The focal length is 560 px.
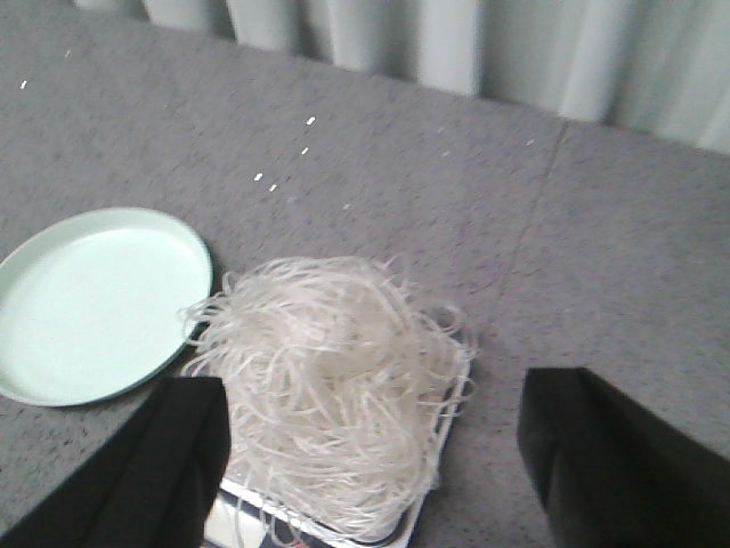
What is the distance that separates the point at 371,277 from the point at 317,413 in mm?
82

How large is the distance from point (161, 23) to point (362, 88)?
296 millimetres

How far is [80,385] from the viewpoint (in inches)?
16.50

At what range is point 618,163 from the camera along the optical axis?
53.1 cm

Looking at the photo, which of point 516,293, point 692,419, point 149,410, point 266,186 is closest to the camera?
point 149,410

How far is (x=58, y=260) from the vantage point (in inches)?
19.18

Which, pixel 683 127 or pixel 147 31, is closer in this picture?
pixel 683 127

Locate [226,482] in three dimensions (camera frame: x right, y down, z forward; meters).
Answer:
(-0.083, 0.136, 0.347)

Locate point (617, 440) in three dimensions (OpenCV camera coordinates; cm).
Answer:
(3.7, 2.6, 8.1)

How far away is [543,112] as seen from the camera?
581mm

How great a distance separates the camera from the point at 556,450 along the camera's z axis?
8.6 cm

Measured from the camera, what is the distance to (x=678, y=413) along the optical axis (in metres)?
0.386

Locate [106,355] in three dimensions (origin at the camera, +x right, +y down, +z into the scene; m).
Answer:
(-0.195, 0.072, 0.432)

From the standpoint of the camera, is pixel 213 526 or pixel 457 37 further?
pixel 457 37

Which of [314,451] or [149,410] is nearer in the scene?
[149,410]

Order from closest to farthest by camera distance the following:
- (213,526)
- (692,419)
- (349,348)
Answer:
(349,348) → (213,526) → (692,419)

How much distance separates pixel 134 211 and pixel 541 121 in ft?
1.318

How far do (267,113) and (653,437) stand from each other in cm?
56.9

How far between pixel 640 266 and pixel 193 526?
1.495 feet

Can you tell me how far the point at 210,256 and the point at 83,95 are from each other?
0.962 feet

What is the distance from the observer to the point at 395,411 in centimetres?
31.4

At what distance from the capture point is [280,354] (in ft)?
1.018

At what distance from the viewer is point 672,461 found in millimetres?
74
